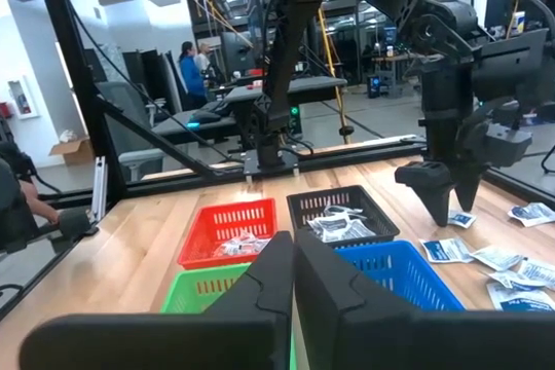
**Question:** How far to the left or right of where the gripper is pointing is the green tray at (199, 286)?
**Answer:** Should be 3.0 in left.

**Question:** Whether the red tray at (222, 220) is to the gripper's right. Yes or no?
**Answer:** no

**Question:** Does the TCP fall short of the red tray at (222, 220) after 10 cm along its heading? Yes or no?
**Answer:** yes

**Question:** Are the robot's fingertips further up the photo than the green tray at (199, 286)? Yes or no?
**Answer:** Yes.

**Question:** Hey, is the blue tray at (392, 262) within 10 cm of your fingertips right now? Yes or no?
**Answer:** no

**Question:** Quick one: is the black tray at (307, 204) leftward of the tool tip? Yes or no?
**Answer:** no

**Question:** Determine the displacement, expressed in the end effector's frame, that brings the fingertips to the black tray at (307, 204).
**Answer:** Go 2.1 in right, 5.5 in down and 13.9 in forward.

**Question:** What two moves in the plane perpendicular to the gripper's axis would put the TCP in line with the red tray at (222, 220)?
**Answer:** The sideways and vertical offset from the gripper's axis to the red tray at (222, 220) is 2.8 in left and 6.4 in down.

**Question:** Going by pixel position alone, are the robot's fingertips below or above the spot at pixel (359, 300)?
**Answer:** The robot's fingertips appear above the spot at pixel (359, 300) in the 2D image.

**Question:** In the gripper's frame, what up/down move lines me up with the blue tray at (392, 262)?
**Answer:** The up/down move of the end effector in its own frame that lines it up with the blue tray at (392, 262) is 5.2 in down.

